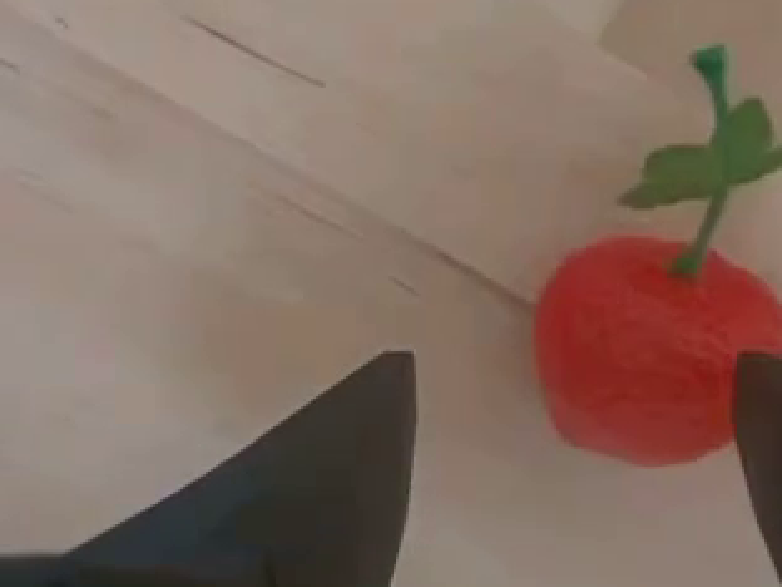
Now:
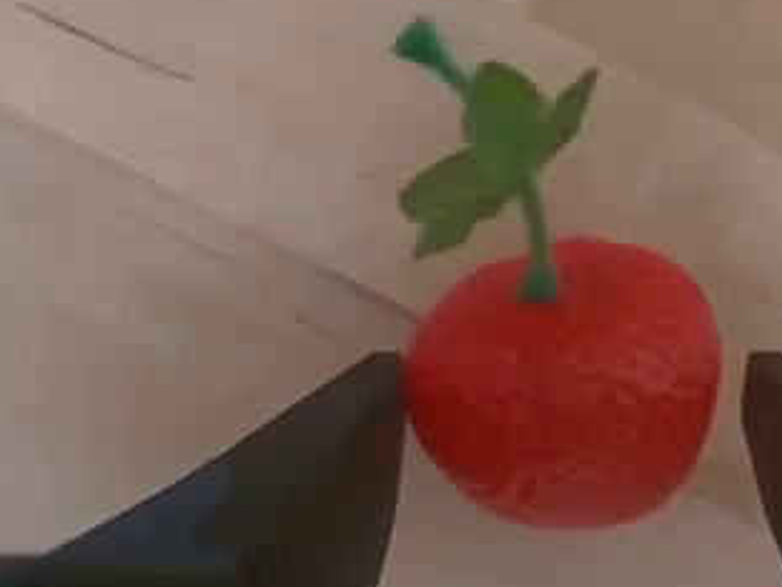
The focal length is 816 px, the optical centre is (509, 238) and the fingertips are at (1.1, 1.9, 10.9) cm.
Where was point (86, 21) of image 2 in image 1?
[242, 35]
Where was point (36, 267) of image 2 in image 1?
[186, 232]
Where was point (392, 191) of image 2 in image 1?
[481, 182]
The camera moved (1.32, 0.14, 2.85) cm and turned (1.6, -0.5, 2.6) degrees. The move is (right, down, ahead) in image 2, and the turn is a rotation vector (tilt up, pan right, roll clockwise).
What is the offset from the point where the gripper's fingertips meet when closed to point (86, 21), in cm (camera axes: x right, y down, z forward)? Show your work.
Same point in image 1: (242, 35)
Lens distortion: small
With the camera's turn undone = (242, 35) rotated by (-1.6, 0.5, -2.6) degrees = (243, 72)
Parallax in x = 243 - 86 = 157 px
Pixels from centre = 243 - 509 = -266 px
Depth = (focal length * move right - pixels from centre * move ahead) / parallax = (816 * 1.32 - (-266) * 2.85) / 157 = (1077.12 - (-758.1)) / 157 = 1835.22 / 157 = 11.7 cm
Right of the camera = (x - centre x) * depth / focal length = (86 - 509) * 11.7 / 816 = -6.1 cm
Down from the camera = (y - centre y) * depth / focal length = (21 - 238) * 11.7 / 816 = -3.1 cm
From the fingertips = (right, down, depth) - fingertips = (-6.1, -3.1, 11.7) - (1.1, 1.9, 10.9) = (-7.2, -5.0, 0.8) cm
If I closed now, would that point be between the fingertips? no
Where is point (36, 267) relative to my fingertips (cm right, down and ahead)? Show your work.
Same point in image 1: (186, 232)
Lens distortion: small
With the camera's turn undone = (186, 232) rotated by (-1.6, 0.5, -2.6) degrees = (195, 269)
Parallax in x = 195 - 36 = 159 px
Pixels from centre = 195 - 509 = -314 px
Depth = (focal length * move right - pixels from centre * move ahead) / parallax = (816 * 1.32 - (-314) * 2.85) / 159 = (1077.12 - (-894.9)) / 159 = 1972.02 / 159 = 12.4 cm
Right of the camera = (x - centre x) * depth / focal length = (36 - 509) * 12.4 / 816 = -7.2 cm
Down from the camera = (y - centre y) * depth / focal length = (267 - 238) * 12.4 / 816 = 0.4 cm
From the fingertips = (right, down, depth) - fingertips = (-7.2, 0.4, 12.4) - (1.1, 1.9, 10.9) = (-8.3, -1.5, 1.5) cm
If I closed now, would that point be between the fingertips? no
